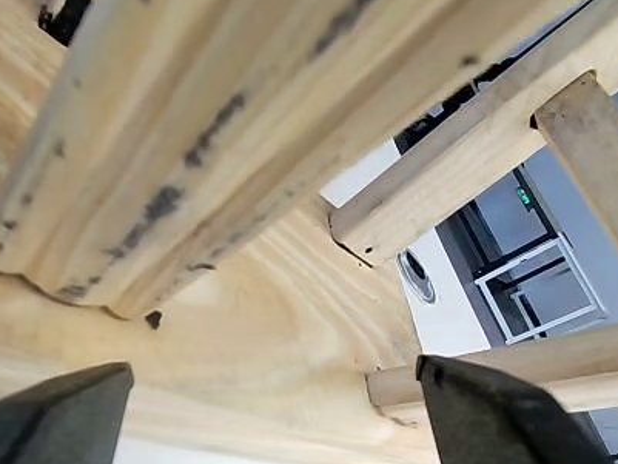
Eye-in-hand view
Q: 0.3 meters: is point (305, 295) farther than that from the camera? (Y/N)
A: N
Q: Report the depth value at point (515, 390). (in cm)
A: approximately 7.2 centimeters
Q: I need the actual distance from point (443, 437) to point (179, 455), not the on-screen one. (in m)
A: approximately 0.082 meters
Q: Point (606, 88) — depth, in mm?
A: approximately 259 millimeters
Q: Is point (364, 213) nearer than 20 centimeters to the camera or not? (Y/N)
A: N
